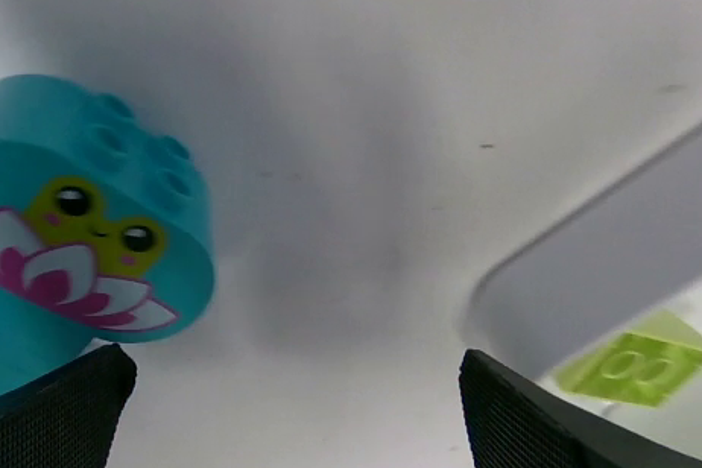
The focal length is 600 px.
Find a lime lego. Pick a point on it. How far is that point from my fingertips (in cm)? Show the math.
Where the fingertips would meet: pixel (290, 355), depth ≈ 14.9 cm
Lime lego: pixel (635, 366), depth ≈ 20.0 cm
Ahead = object depth - fingertip depth = 20.0 - 14.9 = 5.1 cm
Right of the fingertips ≈ 11.5 cm
Down from the fingertips ≈ 1.0 cm
Distance = √(ahead² + right² + down²) = √(5.1² + 11.5² + 1.0²) = 12.6 cm
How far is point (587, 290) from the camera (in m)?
0.164
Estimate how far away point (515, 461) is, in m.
0.109
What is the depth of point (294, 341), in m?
0.198
